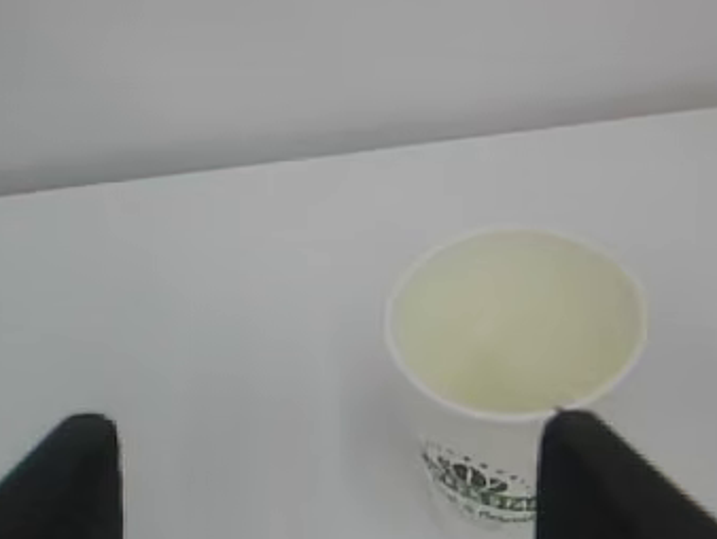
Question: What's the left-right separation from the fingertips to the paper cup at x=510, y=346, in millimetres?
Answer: right by 79 mm

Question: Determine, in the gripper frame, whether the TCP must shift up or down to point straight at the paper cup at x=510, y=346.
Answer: down

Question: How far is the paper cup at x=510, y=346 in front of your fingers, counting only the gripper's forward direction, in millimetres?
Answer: 283 mm

